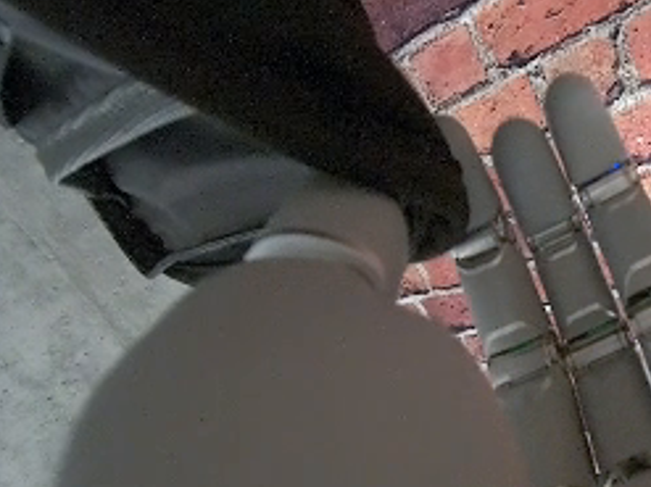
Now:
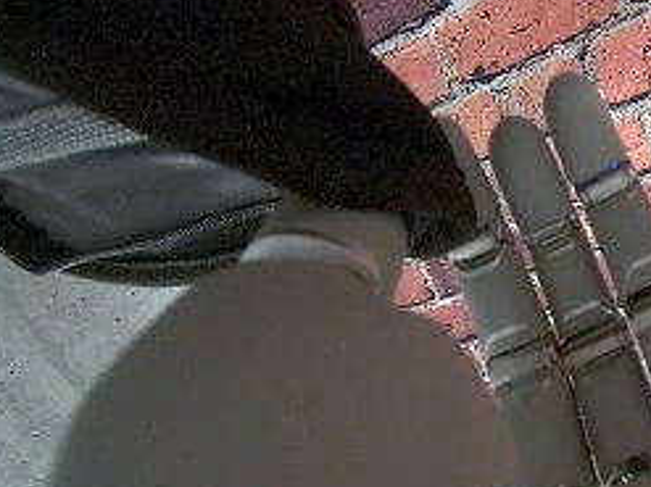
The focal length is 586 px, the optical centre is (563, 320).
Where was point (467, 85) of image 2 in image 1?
[504, 69]
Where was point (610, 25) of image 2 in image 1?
[641, 3]
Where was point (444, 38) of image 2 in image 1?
[481, 25]
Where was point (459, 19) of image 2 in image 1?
[496, 6]
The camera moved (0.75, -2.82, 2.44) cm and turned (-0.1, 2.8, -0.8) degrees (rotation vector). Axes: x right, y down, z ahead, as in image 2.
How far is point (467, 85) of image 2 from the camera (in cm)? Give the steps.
Same point in image 1: (504, 69)
Lens distortion: small, but non-square pixels can throw off triangulation
Depth by eye ≈ 60.7 cm
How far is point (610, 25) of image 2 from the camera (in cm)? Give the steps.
Same point in image 1: (641, 3)
Lens distortion: small, but non-square pixels can throw off triangulation
Depth by eye ≈ 52.6 cm
